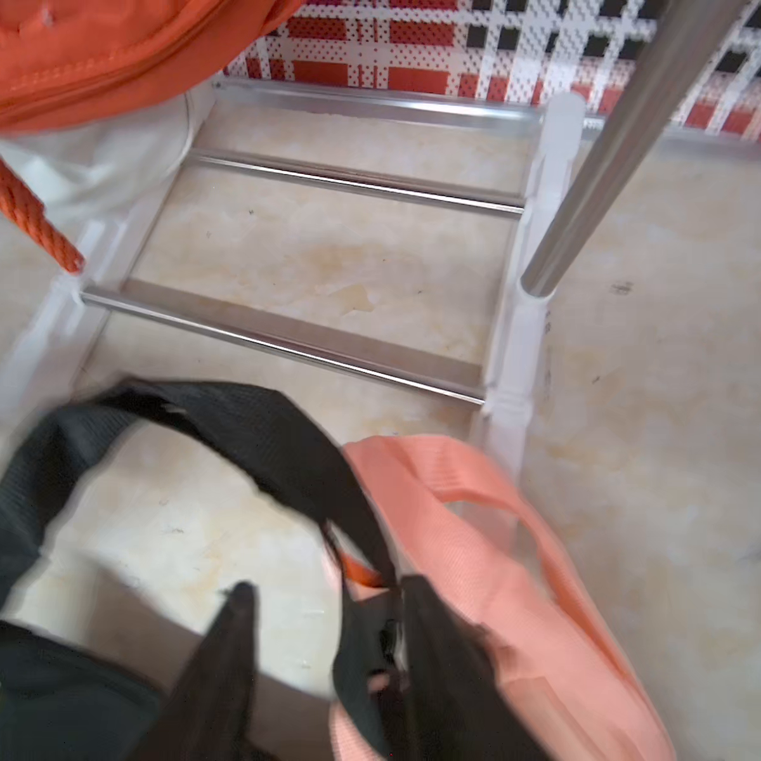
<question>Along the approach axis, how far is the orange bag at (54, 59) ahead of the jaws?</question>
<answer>That'd be 15.6 centimeters.</answer>
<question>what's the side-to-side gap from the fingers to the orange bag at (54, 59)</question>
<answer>For the orange bag at (54, 59): 11.9 centimeters left.</answer>
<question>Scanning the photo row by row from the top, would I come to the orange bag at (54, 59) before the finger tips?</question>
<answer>Yes.</answer>
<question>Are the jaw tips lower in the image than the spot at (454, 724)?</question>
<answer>No.</answer>
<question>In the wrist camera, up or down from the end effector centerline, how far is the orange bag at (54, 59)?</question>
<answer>Around 11.9 centimeters up, I think.</answer>
